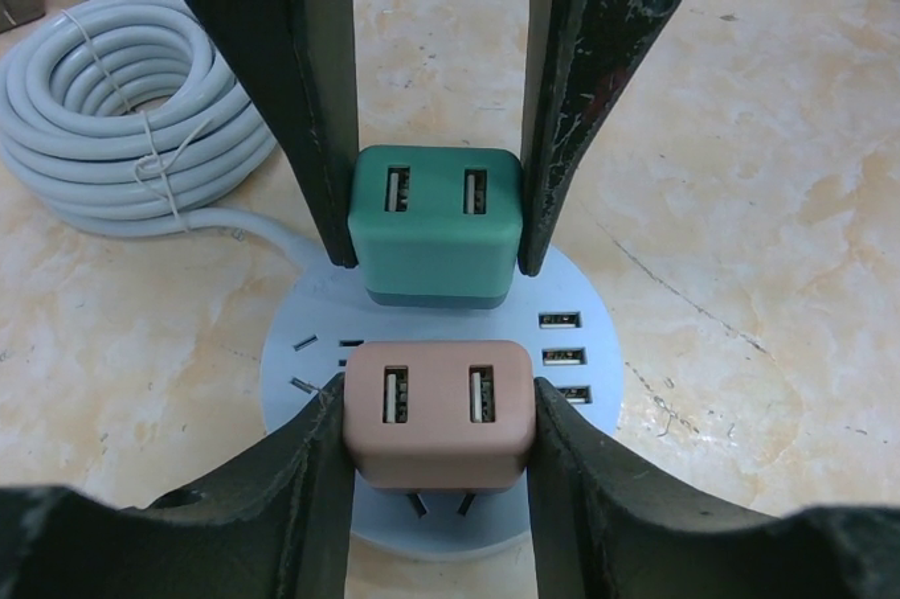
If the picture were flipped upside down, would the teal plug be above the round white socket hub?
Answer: no
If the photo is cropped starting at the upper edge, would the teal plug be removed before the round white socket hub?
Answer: yes
